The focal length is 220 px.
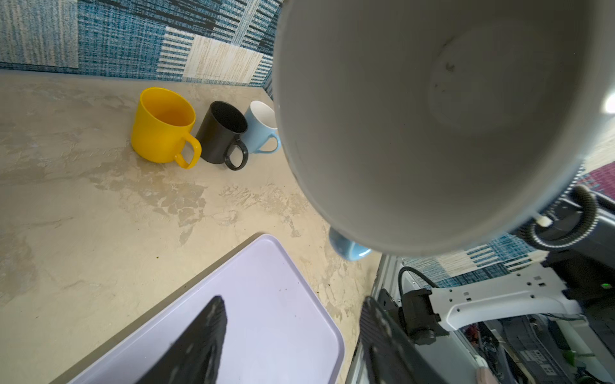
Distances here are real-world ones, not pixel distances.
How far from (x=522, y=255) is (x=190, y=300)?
0.838 m

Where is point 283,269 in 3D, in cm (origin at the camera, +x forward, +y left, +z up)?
(43.2, 2.8, -15.6)

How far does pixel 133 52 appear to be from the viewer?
1.447ft

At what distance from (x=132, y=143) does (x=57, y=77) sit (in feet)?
0.514

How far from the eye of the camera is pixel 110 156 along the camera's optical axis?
342 millimetres

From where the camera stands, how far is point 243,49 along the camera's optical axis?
0.643 m

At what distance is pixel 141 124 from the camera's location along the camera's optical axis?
1.074 feet

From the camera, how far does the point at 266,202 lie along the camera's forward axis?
1.653 ft

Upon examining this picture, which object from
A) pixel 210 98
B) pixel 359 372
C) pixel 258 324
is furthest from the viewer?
pixel 210 98

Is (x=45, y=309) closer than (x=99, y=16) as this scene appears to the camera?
Yes

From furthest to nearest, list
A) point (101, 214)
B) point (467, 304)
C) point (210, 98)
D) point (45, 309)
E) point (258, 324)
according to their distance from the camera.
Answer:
point (210, 98) > point (467, 304) > point (258, 324) > point (101, 214) > point (45, 309)

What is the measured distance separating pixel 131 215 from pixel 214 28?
18.06 inches

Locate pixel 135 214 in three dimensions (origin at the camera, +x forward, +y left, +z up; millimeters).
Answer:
(321, 240, -40)

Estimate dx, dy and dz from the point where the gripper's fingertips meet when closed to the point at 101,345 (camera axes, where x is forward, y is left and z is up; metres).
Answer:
(0.139, 0.214, -0.113)

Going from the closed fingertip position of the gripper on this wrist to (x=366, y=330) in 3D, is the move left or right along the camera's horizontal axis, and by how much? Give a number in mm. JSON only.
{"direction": "right", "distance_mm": 26}

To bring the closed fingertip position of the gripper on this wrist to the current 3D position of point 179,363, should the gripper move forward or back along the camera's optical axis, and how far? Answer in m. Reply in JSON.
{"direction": "back", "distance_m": 0.037}

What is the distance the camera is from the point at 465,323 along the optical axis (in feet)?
1.251

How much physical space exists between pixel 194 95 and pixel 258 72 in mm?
306

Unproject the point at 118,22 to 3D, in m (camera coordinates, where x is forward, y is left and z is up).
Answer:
(0.386, 0.319, 0.276)

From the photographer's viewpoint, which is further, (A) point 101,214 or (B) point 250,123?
(B) point 250,123

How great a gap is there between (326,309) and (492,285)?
29.5 cm

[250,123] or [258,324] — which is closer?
[258,324]

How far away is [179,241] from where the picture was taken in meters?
0.340

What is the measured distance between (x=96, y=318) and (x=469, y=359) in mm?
977

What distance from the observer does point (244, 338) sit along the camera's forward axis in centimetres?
32.4

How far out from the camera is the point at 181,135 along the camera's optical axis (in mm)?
352

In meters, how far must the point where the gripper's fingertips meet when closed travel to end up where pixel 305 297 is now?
0.369
